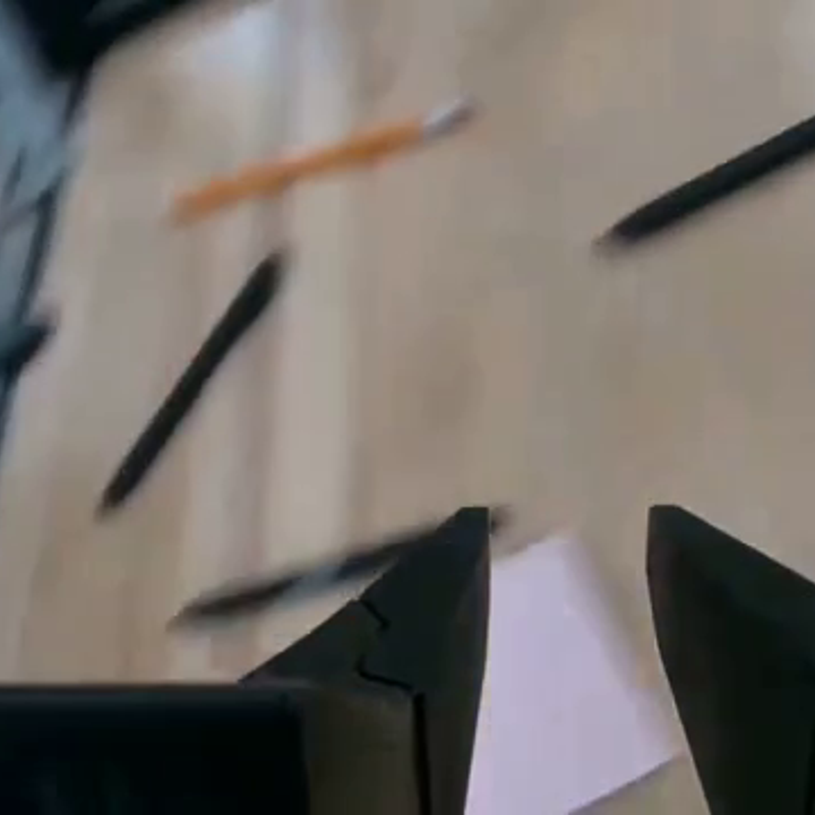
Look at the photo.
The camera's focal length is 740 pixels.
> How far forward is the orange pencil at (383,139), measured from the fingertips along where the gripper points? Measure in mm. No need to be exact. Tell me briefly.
Estimated 277 mm.
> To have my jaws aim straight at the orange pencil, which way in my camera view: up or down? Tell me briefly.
In the picture, up.
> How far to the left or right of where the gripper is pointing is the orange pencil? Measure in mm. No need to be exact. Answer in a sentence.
My estimate is 64 mm to the left.
